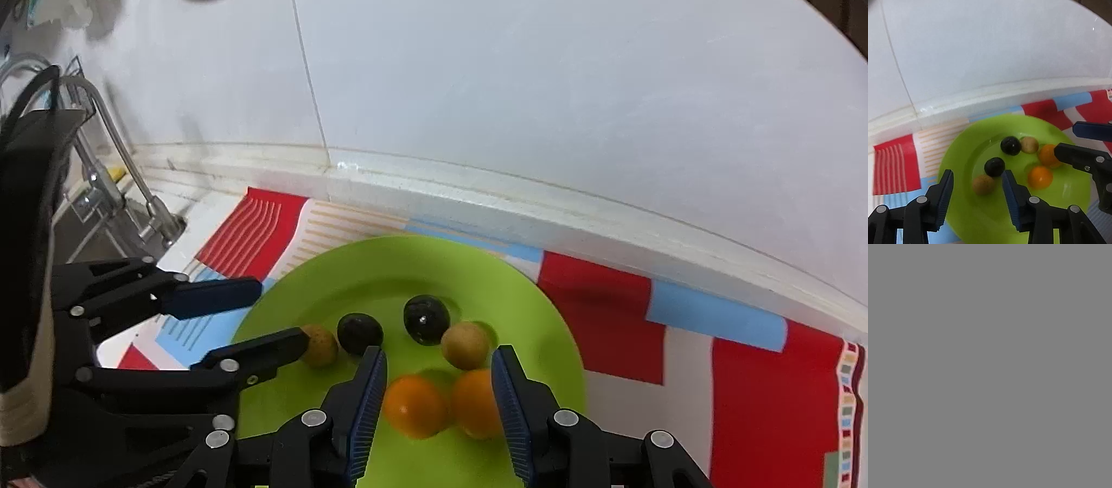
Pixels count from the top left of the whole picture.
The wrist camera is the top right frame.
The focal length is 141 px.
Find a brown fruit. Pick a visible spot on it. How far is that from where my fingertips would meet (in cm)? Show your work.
Where the fingertips would meet: pixel (977, 174), depth ≈ 13.1 cm
Brown fruit: pixel (983, 184), depth ≈ 16.3 cm
Ahead = object depth - fingertip depth = 16.3 - 13.1 = 3.2 cm
Right of the fingertips ≈ 0.7 cm
Down from the fingertips ≈ 2.2 cm
Straight-line distance = √(ahead² + right² + down²) = √(3.2² + 0.7² + 2.2²) = 3.9 cm
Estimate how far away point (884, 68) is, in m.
0.147
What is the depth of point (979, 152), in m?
0.208
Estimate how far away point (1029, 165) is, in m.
0.195
